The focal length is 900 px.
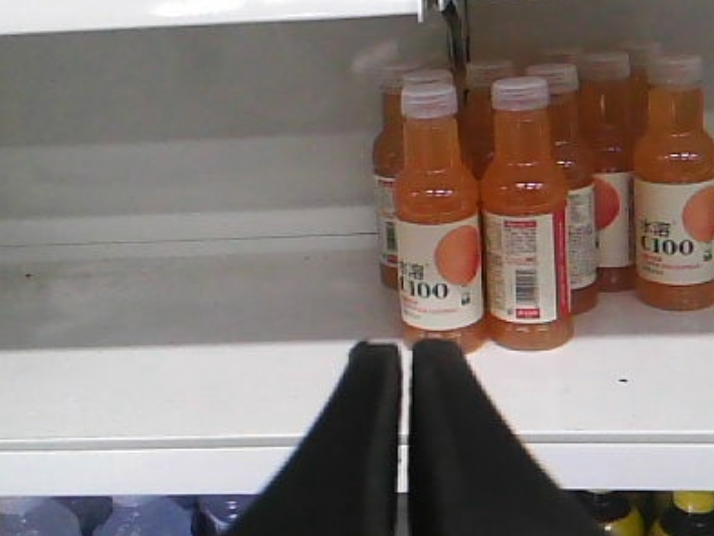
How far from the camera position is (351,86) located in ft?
2.743

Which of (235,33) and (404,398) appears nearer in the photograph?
(404,398)

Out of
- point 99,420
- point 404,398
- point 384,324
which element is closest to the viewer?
point 404,398

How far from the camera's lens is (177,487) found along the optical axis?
0.595 m

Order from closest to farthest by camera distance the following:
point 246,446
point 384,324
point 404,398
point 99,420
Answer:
1. point 404,398
2. point 246,446
3. point 99,420
4. point 384,324

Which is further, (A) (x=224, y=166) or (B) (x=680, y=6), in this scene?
(A) (x=224, y=166)

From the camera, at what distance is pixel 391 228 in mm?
750

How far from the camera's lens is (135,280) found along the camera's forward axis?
860mm

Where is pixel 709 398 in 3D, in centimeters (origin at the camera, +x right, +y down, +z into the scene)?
(22.3, 8.3, 57.2)

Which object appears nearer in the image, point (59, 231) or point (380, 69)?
point (380, 69)

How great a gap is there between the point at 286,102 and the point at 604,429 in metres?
0.450

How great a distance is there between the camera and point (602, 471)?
1.801 ft

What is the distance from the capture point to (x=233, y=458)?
58.5cm

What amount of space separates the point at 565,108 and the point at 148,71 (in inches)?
16.45

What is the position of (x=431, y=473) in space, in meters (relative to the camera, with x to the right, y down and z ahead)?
(0.007, 0.020, 0.090)

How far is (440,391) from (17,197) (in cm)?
90.3

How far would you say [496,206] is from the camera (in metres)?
0.625

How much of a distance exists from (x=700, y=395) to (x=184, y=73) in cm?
54.5

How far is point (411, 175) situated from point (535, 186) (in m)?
0.087

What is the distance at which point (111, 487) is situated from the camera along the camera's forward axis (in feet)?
1.967

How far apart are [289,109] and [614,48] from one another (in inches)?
12.12

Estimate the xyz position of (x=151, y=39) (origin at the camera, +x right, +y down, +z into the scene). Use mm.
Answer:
(-195, -217, 848)

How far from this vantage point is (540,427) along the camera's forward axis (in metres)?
0.563
